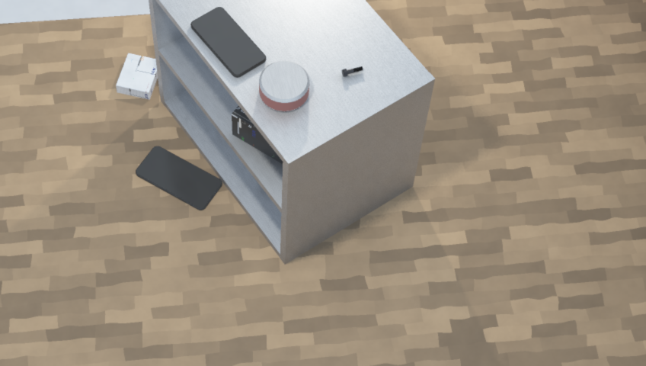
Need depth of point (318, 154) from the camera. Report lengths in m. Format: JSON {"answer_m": 2.15}
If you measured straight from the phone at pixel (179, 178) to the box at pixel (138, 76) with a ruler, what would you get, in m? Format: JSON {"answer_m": 0.24}
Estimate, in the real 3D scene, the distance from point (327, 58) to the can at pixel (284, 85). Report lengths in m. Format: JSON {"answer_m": 0.12}
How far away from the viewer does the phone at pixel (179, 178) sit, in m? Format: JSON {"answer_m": 2.51}
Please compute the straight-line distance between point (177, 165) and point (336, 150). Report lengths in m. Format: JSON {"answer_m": 0.46}
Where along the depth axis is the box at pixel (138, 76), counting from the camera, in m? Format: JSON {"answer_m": 2.60}
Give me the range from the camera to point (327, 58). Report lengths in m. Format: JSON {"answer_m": 2.22}
